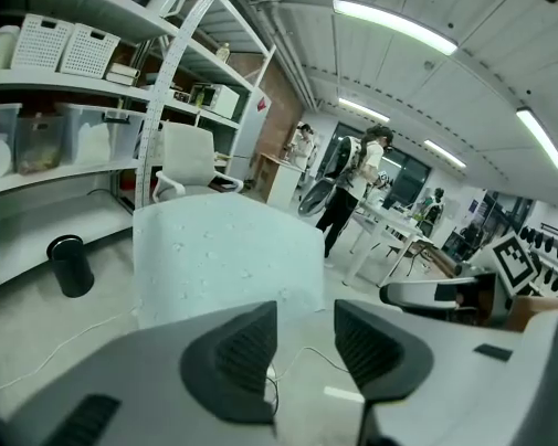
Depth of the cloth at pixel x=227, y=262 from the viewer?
0.37 m
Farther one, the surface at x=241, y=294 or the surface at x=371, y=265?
The surface at x=371, y=265
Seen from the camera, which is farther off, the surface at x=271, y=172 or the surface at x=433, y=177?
The surface at x=433, y=177
